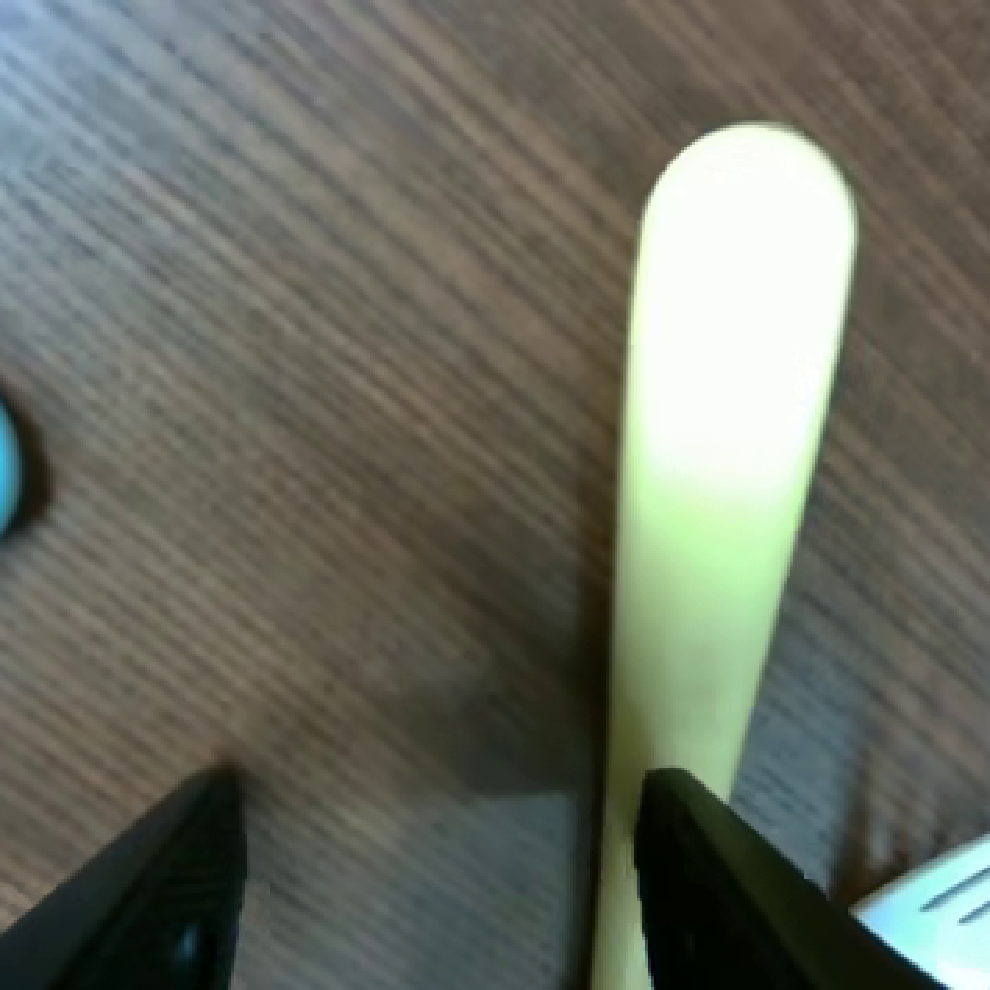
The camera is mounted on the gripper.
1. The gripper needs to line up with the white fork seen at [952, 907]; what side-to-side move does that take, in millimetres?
66mm to the right
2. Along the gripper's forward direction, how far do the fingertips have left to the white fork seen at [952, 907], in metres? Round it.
0.01m
